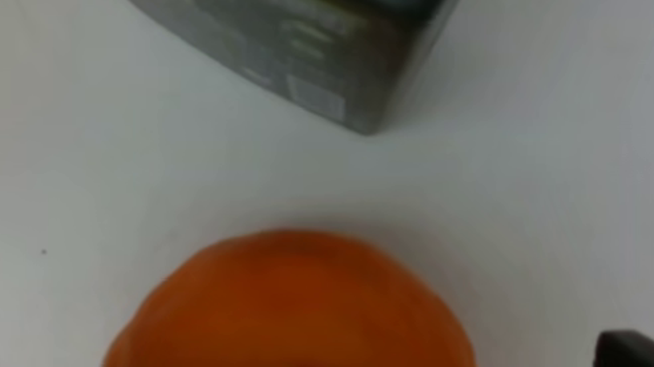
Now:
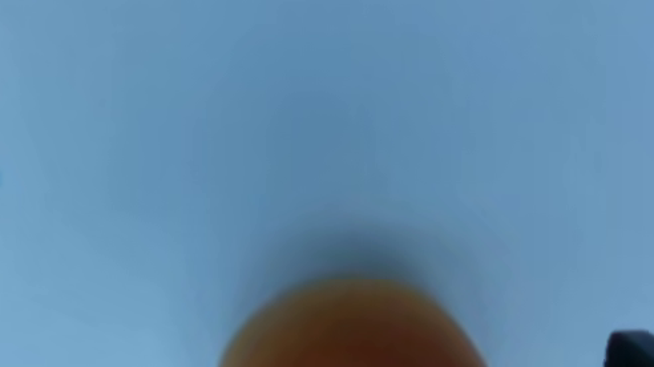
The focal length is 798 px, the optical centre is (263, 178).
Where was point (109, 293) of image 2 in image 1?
out of view
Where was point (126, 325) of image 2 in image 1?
out of view
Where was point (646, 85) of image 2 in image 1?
out of view
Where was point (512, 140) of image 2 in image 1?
out of view
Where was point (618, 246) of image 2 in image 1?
out of view
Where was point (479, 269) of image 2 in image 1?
out of view
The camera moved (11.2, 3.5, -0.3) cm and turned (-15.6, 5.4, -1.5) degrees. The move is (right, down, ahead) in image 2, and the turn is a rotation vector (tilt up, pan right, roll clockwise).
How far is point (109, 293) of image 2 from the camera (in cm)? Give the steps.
Match in image 1: out of view, so can't triangulate
Depth by eye ≈ 20.6 cm
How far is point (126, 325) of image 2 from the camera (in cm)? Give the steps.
Match in image 1: out of view, so can't triangulate
Depth by eye ≈ 20.7 cm
